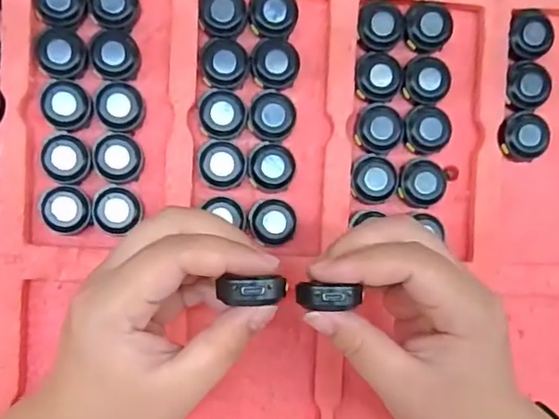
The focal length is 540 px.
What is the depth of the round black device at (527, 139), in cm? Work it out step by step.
Edges: (498, 136), (550, 136)
Real size ≈ 3.3 cm
Apparent size = 550 − 498 = 52 px
Depth = focal length × real size / apparent size = 540 × 3.3 / 52 = 34.3 cm
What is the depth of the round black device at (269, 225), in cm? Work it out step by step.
Edges: (249, 223), (296, 223)
Real size ≈ 2.9 cm
Apparent size = 296 − 249 = 47 px
Depth = focal length × real size / apparent size = 540 × 2.9 / 47 = 33.3 cm
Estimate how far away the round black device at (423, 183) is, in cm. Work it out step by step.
Edges: (399, 183), (447, 183)
Real size ≈ 3.0 cm
Apparent size = 447 − 399 = 48 px
Depth = focal length × real size / apparent size = 540 × 3.0 / 48 = 33.8 cm
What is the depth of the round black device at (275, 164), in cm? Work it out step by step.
Edges: (271, 143), (271, 191)
Real size ≈ 3.0 cm
Apparent size = 191 − 143 = 48 px
Depth = focal length × real size / apparent size = 540 × 3.0 / 48 = 33.8 cm
